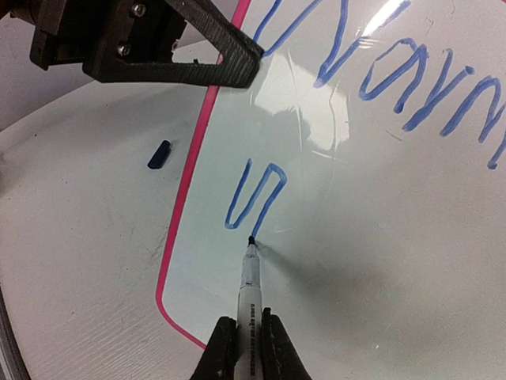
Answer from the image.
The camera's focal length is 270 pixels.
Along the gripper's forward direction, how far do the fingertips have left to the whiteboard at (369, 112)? 0.044 m
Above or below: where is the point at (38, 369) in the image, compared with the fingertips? below
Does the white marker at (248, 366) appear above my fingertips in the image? no
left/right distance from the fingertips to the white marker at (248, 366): 0.002 m left
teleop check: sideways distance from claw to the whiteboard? 0.048 m right
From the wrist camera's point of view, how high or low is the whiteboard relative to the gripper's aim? 0.071 m up
